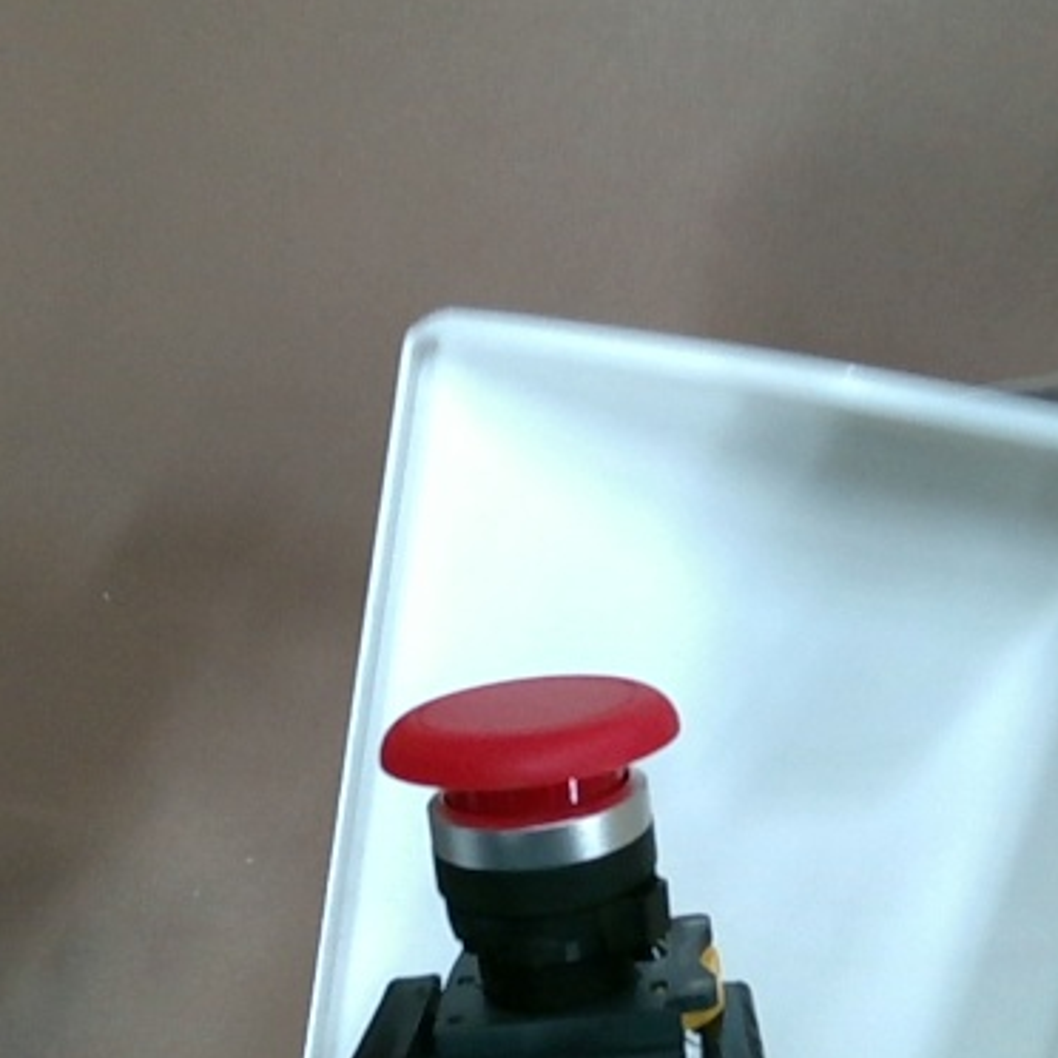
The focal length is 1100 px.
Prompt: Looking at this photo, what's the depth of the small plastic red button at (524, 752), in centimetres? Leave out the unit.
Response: 13.5

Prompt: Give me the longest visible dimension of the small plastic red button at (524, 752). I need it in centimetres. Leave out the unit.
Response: 3.8

